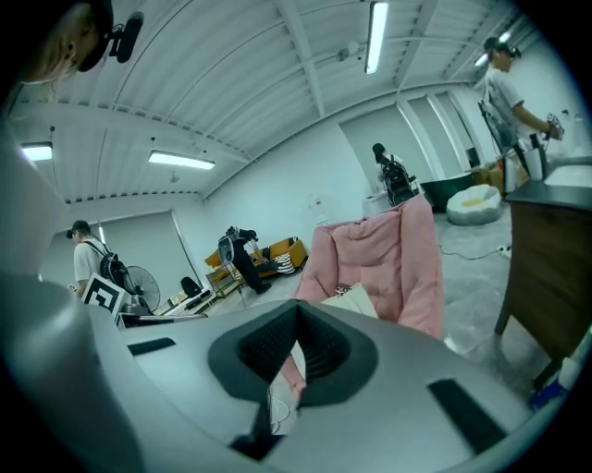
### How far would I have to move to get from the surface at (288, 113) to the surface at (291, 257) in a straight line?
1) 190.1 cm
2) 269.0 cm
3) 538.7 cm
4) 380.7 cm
2

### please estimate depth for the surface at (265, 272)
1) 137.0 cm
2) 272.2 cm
2

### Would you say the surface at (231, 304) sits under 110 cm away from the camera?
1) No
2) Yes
1

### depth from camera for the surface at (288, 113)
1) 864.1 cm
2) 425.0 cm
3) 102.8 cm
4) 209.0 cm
4

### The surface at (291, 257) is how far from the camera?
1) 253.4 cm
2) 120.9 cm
1

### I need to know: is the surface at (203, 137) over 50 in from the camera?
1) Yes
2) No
1

